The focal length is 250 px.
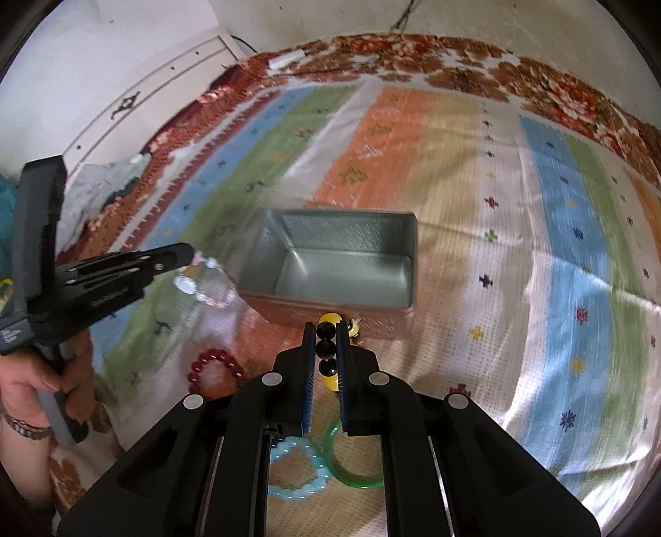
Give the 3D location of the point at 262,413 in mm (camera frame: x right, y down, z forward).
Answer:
(-19, 40, 61)

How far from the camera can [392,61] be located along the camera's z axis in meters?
0.546

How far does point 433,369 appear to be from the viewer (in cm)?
19.9

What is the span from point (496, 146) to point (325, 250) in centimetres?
34.0

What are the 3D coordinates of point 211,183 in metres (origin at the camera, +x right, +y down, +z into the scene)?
(-0.215, -0.160, 0.409)

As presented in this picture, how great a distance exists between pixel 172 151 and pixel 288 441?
723 mm

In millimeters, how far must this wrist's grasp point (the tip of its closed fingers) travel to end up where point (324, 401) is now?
110

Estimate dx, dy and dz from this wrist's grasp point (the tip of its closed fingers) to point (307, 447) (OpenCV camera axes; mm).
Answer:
(-20, 117, 52)

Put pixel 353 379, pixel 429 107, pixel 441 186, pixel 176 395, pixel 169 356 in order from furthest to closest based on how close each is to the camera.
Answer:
pixel 429 107
pixel 441 186
pixel 169 356
pixel 176 395
pixel 353 379

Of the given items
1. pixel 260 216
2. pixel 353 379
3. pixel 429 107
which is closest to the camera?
pixel 353 379

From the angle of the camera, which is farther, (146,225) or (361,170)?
(146,225)

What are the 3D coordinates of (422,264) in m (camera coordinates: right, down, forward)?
(0.097, -0.007, 0.252)

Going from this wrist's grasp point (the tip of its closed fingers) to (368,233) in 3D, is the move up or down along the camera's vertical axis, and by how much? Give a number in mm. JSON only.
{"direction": "up", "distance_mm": 73}

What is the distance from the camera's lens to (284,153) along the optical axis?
1.327 ft

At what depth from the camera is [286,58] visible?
2.308 ft

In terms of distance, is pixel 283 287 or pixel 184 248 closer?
pixel 184 248

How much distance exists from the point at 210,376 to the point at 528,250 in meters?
0.378

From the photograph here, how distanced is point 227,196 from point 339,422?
0.357 metres

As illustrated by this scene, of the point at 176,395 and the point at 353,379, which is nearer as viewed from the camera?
the point at 353,379

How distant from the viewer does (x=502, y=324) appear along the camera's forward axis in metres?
0.198

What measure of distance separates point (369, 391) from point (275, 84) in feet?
2.806

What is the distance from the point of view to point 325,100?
0.488 m

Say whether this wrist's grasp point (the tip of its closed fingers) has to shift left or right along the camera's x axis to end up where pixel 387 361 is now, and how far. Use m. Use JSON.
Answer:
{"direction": "right", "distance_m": 0.051}

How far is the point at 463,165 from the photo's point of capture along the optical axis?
1.011 feet

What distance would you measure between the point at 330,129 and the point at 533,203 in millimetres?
362

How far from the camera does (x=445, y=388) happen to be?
18.6cm

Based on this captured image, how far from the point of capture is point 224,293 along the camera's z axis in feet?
0.922
